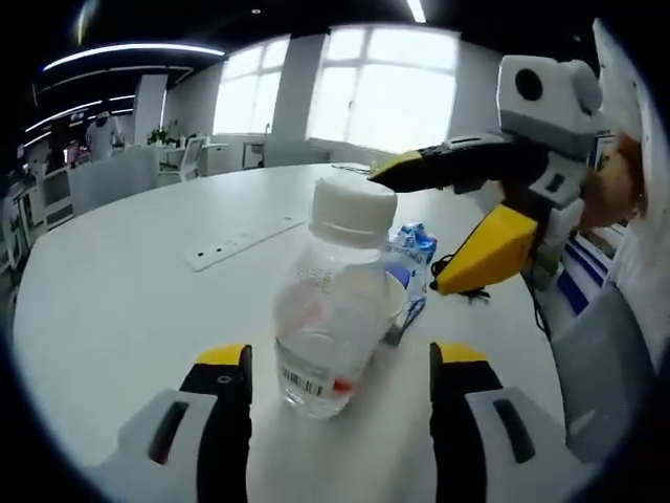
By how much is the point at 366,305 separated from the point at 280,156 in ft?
5.586

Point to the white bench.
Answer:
(125, 303)

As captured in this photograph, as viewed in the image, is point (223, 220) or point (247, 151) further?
point (247, 151)

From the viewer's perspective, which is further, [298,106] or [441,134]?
[298,106]

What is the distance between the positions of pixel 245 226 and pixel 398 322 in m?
0.349

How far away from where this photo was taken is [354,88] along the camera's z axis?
2.189 meters

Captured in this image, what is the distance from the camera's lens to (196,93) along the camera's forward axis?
325.5 cm

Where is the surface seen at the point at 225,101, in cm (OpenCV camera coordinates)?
(-219.2, -280.8, 306.5)

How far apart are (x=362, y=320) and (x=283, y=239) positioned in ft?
1.128

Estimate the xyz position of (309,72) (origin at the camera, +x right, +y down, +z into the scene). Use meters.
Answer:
(-0.427, -2.374, 2.253)

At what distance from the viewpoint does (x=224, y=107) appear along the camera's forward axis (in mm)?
3123

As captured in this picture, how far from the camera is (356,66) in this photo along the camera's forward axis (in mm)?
2049

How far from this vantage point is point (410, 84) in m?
1.892

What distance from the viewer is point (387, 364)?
205mm

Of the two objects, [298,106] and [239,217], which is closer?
[239,217]

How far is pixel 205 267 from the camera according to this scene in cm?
28.6

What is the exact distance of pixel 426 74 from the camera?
1755 mm

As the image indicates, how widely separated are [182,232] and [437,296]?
488mm
